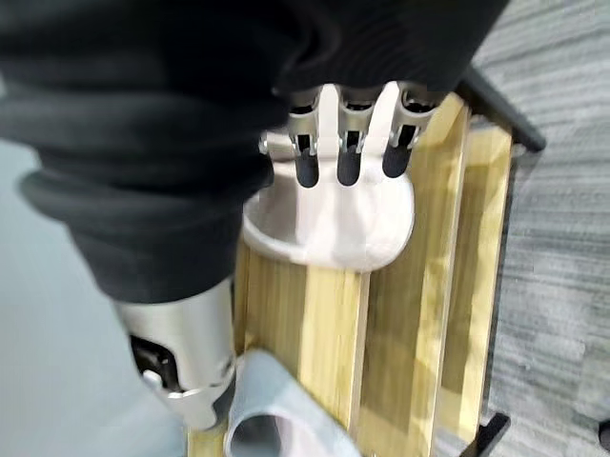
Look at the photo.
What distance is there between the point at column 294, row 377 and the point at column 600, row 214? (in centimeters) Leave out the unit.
53.8
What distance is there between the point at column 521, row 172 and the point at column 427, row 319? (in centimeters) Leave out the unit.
36.3
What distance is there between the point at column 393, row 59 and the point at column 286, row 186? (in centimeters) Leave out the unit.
25.1
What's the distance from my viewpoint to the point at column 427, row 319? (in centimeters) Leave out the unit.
40.3
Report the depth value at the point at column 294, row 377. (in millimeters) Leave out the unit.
350
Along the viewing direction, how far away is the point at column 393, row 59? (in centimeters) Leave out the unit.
6.1
